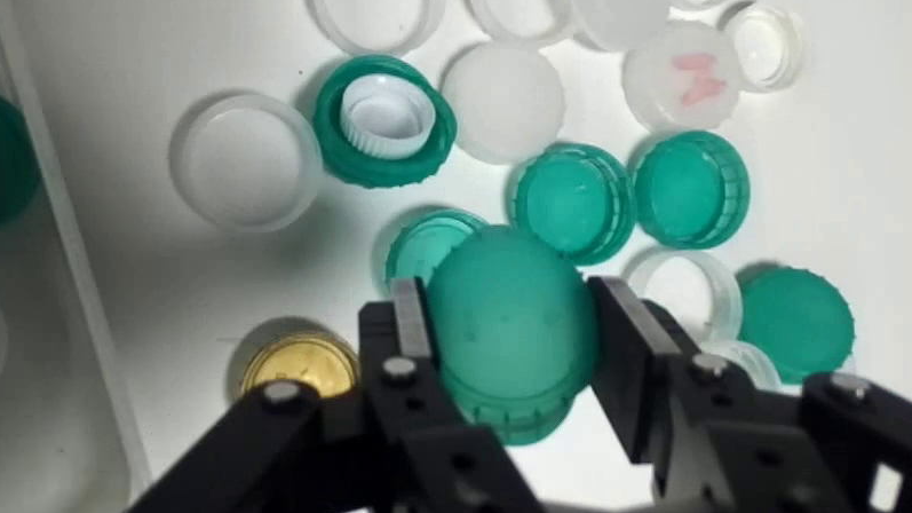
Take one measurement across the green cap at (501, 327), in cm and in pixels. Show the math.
True size: about 3.7 cm
Endpoints: (432, 277), (584, 387)
Apparent size = sqrt((584 - 432)^2 + (387 - 277)^2) = 188 px
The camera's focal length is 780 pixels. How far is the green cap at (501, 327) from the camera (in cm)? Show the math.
Distance from the camera = focal length * true size / apparent size = 780 * 3.7 / 188 = 15.4 cm
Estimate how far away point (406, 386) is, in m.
0.121
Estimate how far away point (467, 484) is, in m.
0.092
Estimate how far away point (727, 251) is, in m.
0.276
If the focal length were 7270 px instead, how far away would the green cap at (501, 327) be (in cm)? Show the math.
Distance from the camera = focal length * true size / apparent size = 7270 * 3.7 / 188 = 143.1 cm
